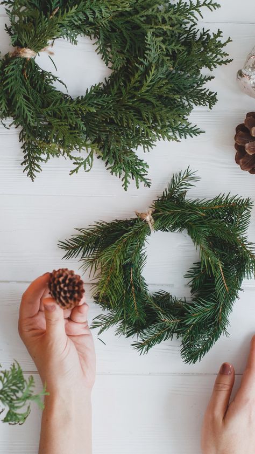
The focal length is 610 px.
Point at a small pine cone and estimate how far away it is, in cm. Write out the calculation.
Position in the image: (66, 288)
Opposite edges: (57, 269), (75, 305)
Apparent size = √((75 - 57)² + (305 - 269)²) = 40 px
Actual size ≈ 4.3 cm
Distance = focal length × actual size / apparent size = 610 × 4.3 / 40 = 65.6 cm
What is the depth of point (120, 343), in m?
0.796
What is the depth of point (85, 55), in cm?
76.8
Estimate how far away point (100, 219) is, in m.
0.789
